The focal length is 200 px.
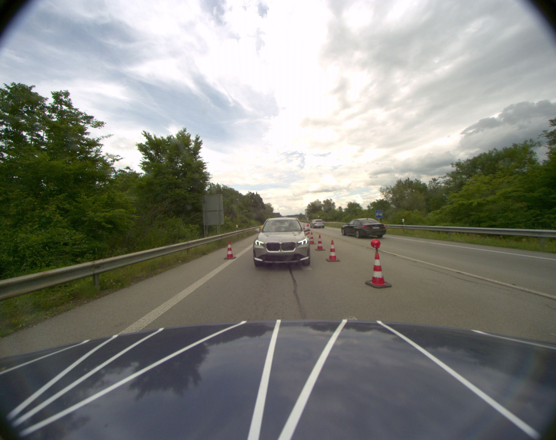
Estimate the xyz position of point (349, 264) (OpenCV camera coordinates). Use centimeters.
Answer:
(253, 151, 703)

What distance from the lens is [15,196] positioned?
555 cm

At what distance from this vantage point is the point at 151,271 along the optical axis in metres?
6.41

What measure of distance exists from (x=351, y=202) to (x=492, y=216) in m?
53.8

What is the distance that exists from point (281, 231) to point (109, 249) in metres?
6.64

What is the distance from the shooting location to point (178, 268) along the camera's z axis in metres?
7.15

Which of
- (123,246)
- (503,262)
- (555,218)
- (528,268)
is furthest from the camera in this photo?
(555,218)

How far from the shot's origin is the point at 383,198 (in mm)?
45665

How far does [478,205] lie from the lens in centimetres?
1489

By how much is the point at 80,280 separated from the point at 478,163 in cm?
8348

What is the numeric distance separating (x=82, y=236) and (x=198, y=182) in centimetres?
880

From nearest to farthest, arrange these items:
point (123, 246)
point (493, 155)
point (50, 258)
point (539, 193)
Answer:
1. point (50, 258)
2. point (123, 246)
3. point (539, 193)
4. point (493, 155)

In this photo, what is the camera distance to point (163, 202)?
48.4 ft

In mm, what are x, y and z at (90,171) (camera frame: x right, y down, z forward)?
(-6717, -1796, 6953)

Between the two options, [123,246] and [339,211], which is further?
[339,211]

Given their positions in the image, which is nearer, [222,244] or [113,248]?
[113,248]

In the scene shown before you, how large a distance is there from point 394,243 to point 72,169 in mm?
15009

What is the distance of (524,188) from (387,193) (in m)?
31.8

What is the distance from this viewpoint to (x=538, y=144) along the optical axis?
4707 centimetres

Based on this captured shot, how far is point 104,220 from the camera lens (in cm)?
634

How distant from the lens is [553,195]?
12162mm

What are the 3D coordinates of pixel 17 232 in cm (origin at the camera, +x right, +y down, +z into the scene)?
(-759, 30, 566)

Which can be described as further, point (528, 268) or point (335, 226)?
point (335, 226)
